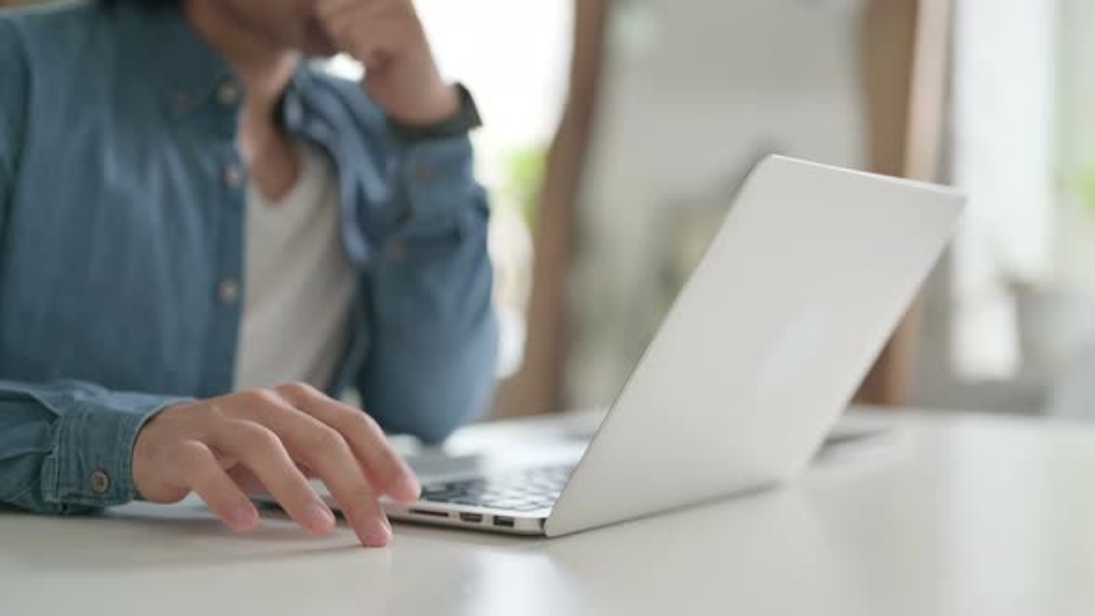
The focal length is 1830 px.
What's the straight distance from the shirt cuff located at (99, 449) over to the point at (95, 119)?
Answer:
445 mm
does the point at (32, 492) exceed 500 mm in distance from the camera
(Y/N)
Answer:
Y
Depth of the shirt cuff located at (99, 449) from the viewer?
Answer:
938 mm
